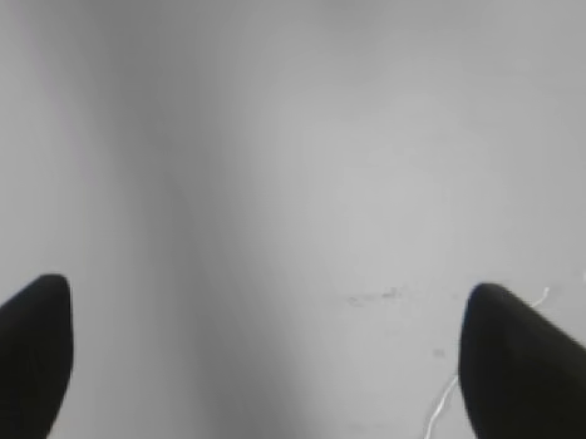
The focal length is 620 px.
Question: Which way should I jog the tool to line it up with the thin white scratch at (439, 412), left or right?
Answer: right

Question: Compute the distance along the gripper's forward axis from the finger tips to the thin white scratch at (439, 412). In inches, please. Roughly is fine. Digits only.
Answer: 4

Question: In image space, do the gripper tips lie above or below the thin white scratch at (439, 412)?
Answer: above

